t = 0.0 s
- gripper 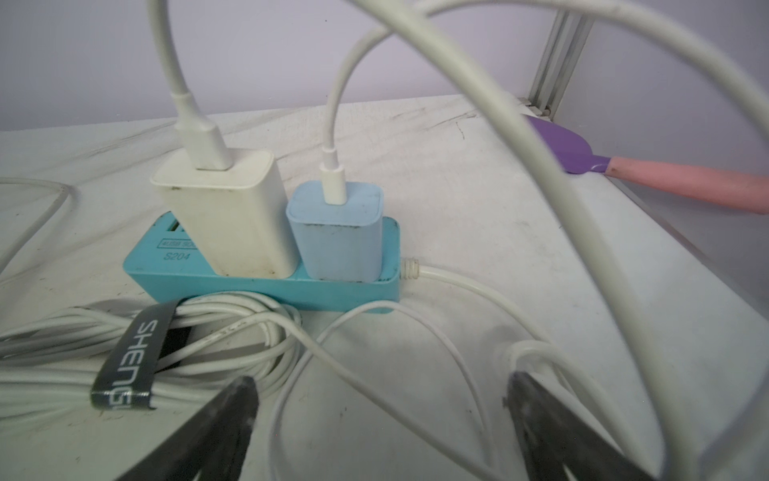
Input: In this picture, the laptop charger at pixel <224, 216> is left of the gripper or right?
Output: left
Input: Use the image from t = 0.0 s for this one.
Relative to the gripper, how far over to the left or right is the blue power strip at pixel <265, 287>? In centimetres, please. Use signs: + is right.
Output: -6.6
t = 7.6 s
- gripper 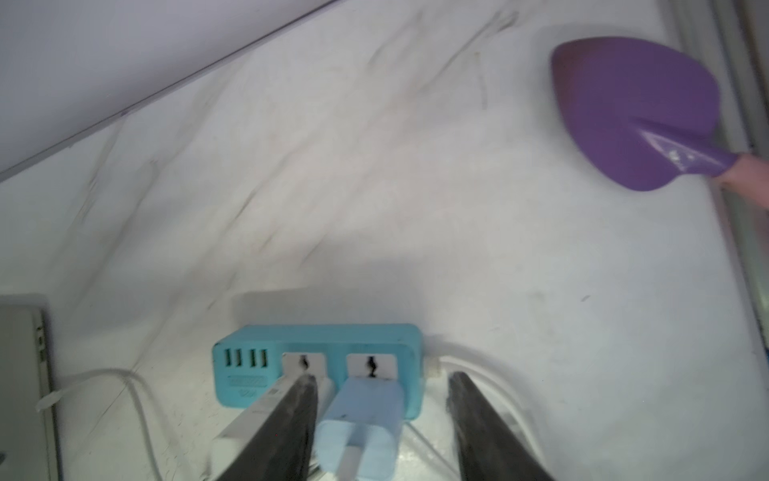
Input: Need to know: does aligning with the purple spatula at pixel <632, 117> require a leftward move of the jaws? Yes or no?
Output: no
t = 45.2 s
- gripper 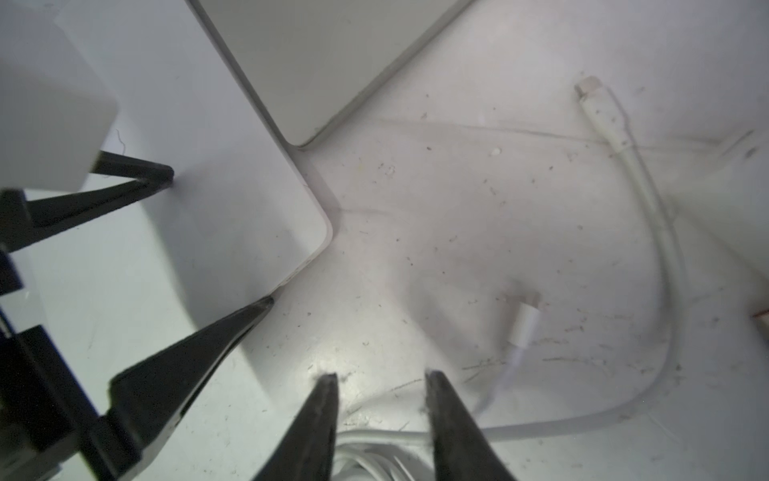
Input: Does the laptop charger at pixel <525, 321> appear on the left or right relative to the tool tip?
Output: right
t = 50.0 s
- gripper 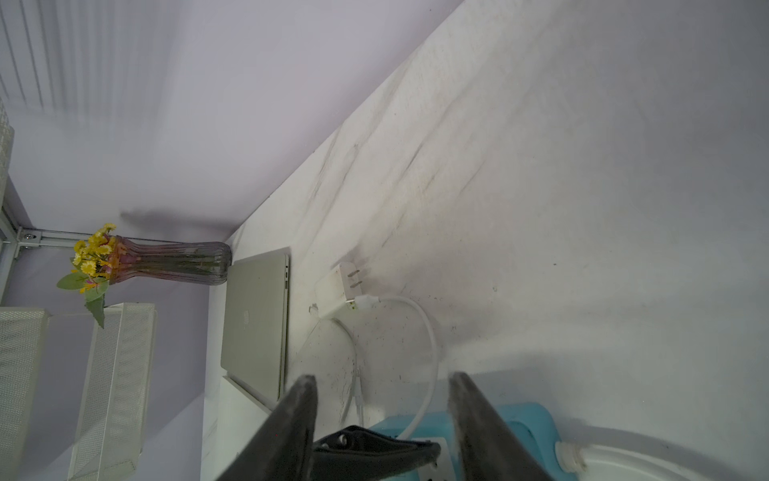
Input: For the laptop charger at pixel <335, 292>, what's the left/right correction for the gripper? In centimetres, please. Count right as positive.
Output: -5.4
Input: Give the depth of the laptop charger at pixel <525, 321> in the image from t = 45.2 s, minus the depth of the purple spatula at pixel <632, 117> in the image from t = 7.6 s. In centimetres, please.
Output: -2.8
